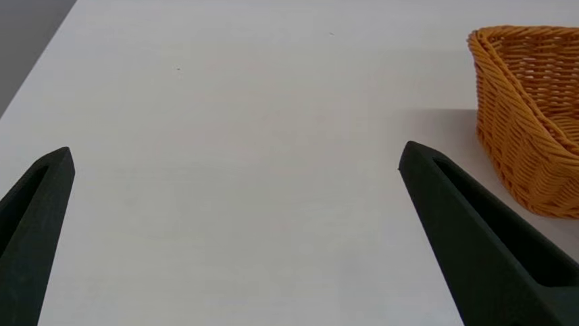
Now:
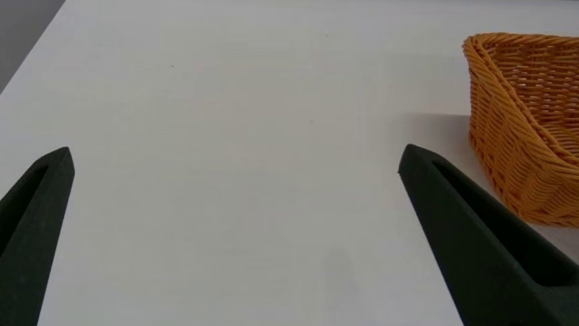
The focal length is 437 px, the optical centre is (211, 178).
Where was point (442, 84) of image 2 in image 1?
[448, 78]
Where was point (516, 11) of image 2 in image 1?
[523, 2]
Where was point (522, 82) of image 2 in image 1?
[529, 74]
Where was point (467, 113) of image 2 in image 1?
[474, 107]
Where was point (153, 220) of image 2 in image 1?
[162, 221]
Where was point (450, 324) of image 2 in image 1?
[460, 319]
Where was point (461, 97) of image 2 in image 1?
[468, 91]
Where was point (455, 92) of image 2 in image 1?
[461, 86]
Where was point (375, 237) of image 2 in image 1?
[383, 233]
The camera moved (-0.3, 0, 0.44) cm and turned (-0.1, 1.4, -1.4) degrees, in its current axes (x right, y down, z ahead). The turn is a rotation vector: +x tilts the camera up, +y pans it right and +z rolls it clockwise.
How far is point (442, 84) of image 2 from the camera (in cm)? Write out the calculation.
In image 1: (448, 78)
Lens distortion: small
Corrected for the turn = (448, 78) rotated by (0.1, -1.4, 1.4) degrees = (437, 84)
Parallax in x = 437 - 442 = -5 px, too small to triangulate
Depth: about 50.8 cm
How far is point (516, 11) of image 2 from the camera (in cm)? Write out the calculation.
In image 1: (523, 2)
Lens distortion: small
Corrected for the turn = (523, 2) rotated by (0.1, -1.4, 1.4) degrees = (511, 12)
Parallax in x = 511 - 516 = -5 px, too small to triangulate
Depth: about 66.1 cm
